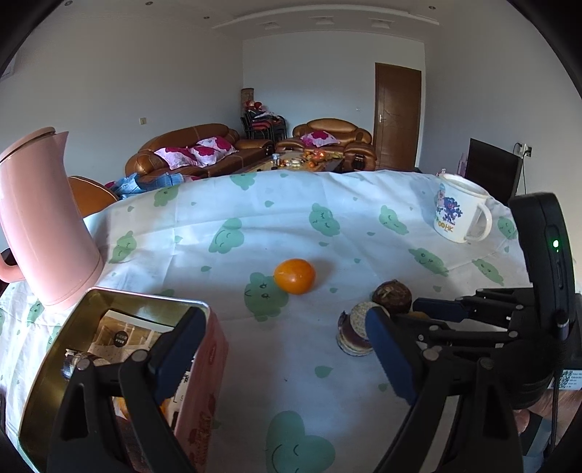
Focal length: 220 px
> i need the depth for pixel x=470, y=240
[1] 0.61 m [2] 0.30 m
[2]
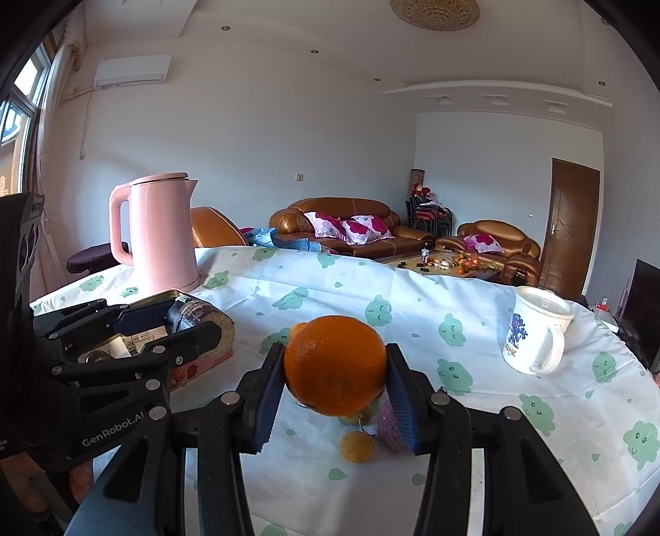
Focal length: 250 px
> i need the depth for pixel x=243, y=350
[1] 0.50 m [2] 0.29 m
[2]
